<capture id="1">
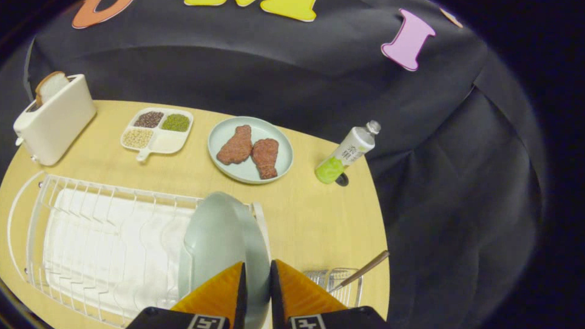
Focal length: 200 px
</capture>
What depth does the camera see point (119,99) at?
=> 0.428 m.
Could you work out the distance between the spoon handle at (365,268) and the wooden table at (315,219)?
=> 0.204 m.
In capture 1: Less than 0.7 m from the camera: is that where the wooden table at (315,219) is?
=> Yes.
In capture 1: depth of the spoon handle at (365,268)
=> 0.248 m.
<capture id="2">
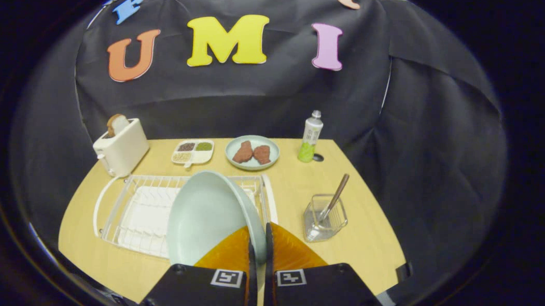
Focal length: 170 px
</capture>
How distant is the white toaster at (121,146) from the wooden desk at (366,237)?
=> 0.812 m.
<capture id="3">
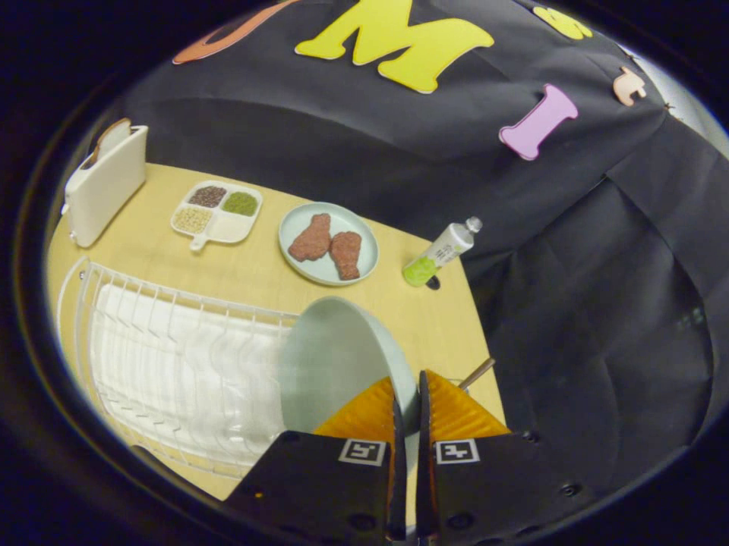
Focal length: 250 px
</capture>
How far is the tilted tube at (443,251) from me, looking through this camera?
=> 0.439 m.
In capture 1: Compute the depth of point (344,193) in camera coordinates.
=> 0.534 m.
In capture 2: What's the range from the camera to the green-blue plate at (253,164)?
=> 0.582 m.
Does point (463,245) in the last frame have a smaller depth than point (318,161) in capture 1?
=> Yes.
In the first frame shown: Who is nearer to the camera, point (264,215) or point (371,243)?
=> Point (264,215).
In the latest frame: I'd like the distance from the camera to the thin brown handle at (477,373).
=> 0.280 m.
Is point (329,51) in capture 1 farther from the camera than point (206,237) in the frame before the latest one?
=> Yes.
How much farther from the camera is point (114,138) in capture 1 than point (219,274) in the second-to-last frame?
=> 0.270 m.
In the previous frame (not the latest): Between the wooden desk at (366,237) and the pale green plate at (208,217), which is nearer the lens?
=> The pale green plate.
